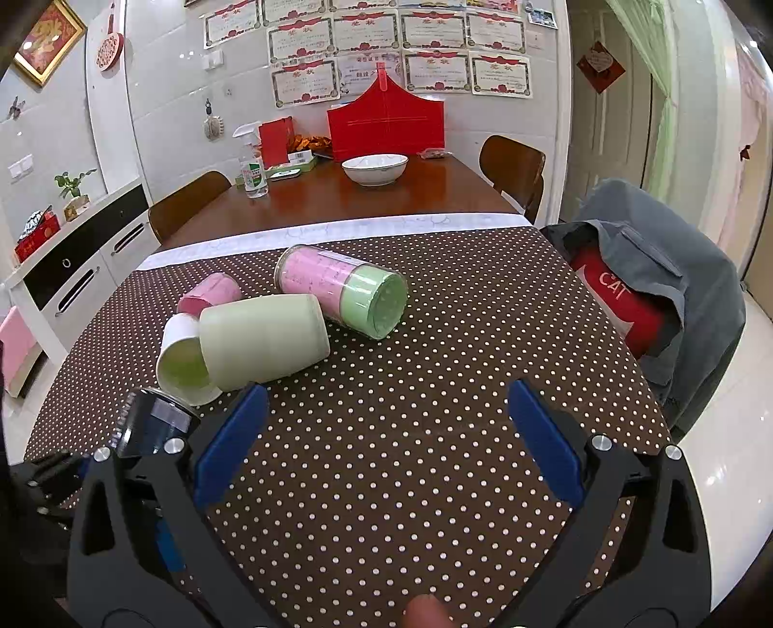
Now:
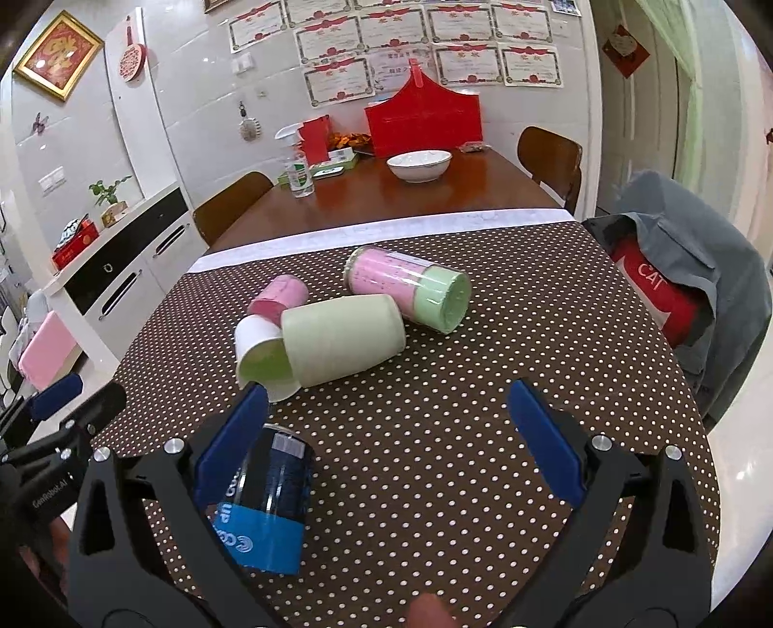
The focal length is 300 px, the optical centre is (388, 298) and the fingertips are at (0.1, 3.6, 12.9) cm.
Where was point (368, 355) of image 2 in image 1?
[288, 359]
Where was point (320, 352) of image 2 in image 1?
[236, 354]
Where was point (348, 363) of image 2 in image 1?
[266, 366]
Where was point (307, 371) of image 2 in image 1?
[222, 374]
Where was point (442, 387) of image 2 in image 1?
[369, 398]
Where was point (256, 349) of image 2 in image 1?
[175, 347]
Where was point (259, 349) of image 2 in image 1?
[180, 348]
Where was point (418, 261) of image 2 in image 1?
[350, 260]
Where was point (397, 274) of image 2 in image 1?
[326, 274]
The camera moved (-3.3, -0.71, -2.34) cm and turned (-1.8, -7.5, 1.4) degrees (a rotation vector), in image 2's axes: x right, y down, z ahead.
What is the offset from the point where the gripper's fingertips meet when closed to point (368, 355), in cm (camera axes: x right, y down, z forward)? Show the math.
Match in image 1: (288, 359)
Lens distortion: too large to triangulate
Depth by eye ~ 27.3 cm
Right of the camera = (x - centre x) * depth / focal length = (368 - 388) * 27.3 / 300 = -1.8 cm
Down from the camera = (y - centre y) * depth / focal length = (355 - 298) * 27.3 / 300 = 5.2 cm
From the fingertips = (right, down, depth) - fingertips = (-1.8, 5.2, 27.3) - (0.1, 3.6, 12.9) = (-1.9, 1.6, 14.4) cm
Between the fingers? no
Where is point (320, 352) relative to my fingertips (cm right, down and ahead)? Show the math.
Match in image 1: (236, 354)
Lens distortion: too large to triangulate
Depth by eye ~ 25.7 cm
Right of the camera ~ -6.0 cm
Down from the camera ~ 4.8 cm
From the fingertips = (right, down, depth) - fingertips = (-6.0, 4.8, 25.7) - (0.1, 3.6, 12.9) = (-6.1, 1.2, 12.8) cm
Between the fingers? no
